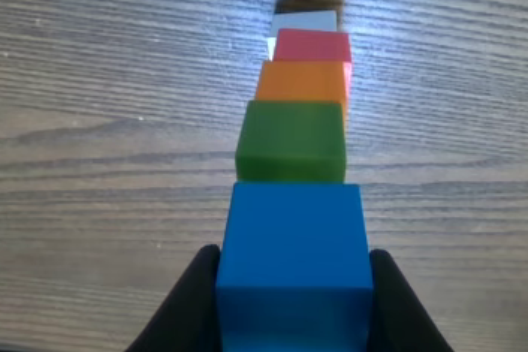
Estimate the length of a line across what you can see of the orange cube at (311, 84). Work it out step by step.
Actual span ≈ 2.5 cm
Edges: (262, 71), (346, 93)
Span in pixels = √((346 - 262)² + (93 - 71)²) = 87 px
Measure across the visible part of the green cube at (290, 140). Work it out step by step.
Actual span ≈ 2.5 cm
Edges: (240, 140), (345, 142)
Span in pixels = √((345 - 240)² + (142 - 140)²) = 105 px
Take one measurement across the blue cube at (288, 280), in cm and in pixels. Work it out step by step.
Actual span ≈ 2.4 cm
Edges: (217, 280), (371, 280)
Span in pixels = 371 - 217 = 154 px
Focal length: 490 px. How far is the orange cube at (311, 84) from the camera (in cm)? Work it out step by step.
Distance from the camera = focal length × actual span / span in pixels = 490 × 2.5 / 87 = 14.1 cm
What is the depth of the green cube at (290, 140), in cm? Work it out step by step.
Distance from the camera = focal length × actual span / span in pixels = 490 × 2.5 / 105 = 11.7 cm
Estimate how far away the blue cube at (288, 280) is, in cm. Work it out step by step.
Distance from the camera = focal length × actual span / span in pixels = 490 × 2.4 / 154 = 7.6 cm
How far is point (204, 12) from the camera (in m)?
0.20
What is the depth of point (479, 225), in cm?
25.8
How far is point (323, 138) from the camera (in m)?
0.12
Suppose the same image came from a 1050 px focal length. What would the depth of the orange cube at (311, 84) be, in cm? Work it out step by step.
Distance from the camera = focal length × actual span / span in pixels = 1050 × 2.5 / 87 = 30.2 cm
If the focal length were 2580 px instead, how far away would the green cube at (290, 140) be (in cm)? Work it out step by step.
Distance from the camera = focal length × actual span / span in pixels = 2580 × 2.5 / 105 = 61.4 cm
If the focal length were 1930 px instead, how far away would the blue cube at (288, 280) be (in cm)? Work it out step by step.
Distance from the camera = focal length × actual span / span in pixels = 1930 × 2.4 / 154 = 30.1 cm
